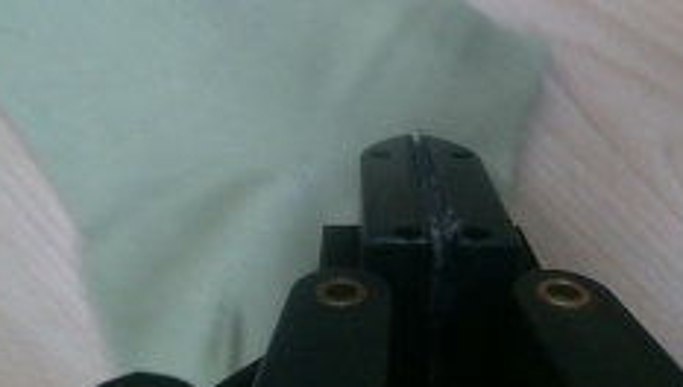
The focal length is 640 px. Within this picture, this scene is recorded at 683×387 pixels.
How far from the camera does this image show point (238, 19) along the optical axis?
0.130m

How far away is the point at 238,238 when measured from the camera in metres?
0.099

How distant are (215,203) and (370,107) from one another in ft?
0.114

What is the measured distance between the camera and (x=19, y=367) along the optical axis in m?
0.118

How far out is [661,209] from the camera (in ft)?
0.374

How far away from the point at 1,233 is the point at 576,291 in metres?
0.106

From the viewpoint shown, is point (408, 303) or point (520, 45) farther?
point (520, 45)

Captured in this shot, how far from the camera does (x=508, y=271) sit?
0.251 ft

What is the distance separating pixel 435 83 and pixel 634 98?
0.038m

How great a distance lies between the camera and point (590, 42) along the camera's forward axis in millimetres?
123

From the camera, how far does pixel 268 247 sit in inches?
3.88

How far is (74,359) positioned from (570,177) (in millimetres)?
96

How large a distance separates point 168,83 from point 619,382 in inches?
3.90

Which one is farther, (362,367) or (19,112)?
(19,112)

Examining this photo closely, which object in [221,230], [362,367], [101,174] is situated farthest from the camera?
[101,174]

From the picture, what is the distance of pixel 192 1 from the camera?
132 mm

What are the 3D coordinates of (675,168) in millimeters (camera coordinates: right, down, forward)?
(61, -5, 116)

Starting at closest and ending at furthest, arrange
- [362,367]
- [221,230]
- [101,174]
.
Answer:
[362,367], [221,230], [101,174]

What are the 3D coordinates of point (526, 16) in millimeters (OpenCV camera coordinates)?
(37, -36, 126)

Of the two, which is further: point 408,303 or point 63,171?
point 63,171

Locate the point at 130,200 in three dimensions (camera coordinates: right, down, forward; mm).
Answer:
(-41, 1, 123)

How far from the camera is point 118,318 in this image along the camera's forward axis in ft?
0.390

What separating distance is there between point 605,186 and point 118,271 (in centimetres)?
9.2
